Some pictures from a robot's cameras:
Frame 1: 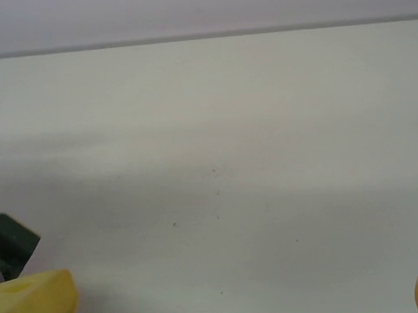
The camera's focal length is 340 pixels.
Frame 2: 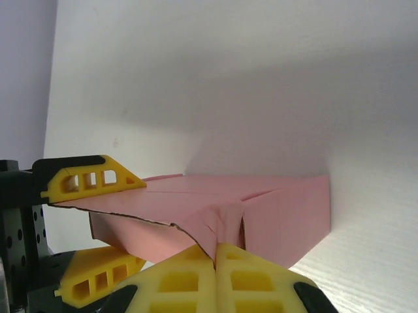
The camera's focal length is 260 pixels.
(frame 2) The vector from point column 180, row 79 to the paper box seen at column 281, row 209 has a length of 0.21 metres.
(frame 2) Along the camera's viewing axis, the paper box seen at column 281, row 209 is 0.13 metres out.
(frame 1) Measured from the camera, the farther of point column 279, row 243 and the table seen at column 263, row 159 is the table seen at column 263, row 159.
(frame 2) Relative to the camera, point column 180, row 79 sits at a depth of 0.29 metres.
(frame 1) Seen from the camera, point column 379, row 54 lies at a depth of 0.45 metres.
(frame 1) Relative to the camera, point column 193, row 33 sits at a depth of 0.56 metres.
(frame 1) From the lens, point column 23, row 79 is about 0.54 metres away.
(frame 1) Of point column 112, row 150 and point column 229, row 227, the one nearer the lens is point column 229, row 227.
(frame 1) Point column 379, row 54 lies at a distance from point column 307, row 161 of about 0.21 metres.
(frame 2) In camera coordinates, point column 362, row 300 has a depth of 0.16 metres.
